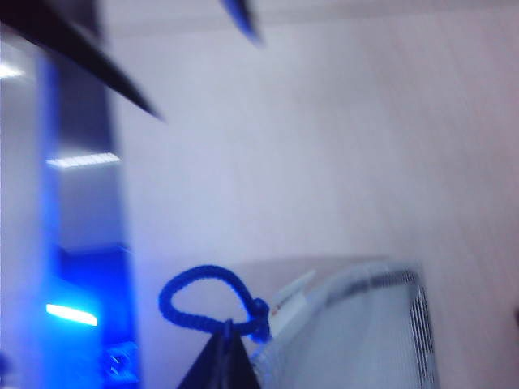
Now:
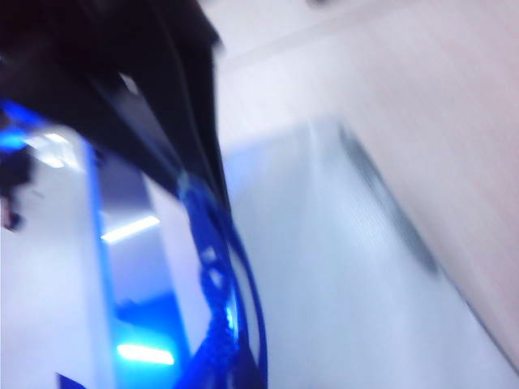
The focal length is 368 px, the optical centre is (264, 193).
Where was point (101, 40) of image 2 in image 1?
moved
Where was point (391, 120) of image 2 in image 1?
[405, 142]
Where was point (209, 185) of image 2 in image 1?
moved
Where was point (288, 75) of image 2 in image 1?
[308, 60]
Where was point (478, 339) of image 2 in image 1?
out of view
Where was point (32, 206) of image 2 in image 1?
out of view
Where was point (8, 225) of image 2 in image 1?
out of view
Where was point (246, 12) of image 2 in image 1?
out of view
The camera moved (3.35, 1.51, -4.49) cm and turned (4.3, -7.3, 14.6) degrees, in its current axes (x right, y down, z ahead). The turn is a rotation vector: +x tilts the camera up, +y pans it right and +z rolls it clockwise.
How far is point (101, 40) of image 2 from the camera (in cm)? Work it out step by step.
Same point in image 1: it moved, so can't triangulate
Estimated depth ≈ 12.1 cm
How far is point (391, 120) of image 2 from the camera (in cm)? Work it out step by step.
Same point in image 1: (405, 142)
Lens distortion: small
Without the rotation = (405, 142) rotated by (-4.3, 7.3, -14.6) degrees = (444, 126)
Parallax in x = 444 - 391 = 53 px
Pixels from centre = 444 - 264 = 180 px
Depth = (focal length * move right - pixels from centre * move ahead) / parallax = (368 * 3.35 - 180 * (-4.49)) / 53 = (1232.8 - (-808.2)) / 53 = 2041 / 53 = 38.5 cm
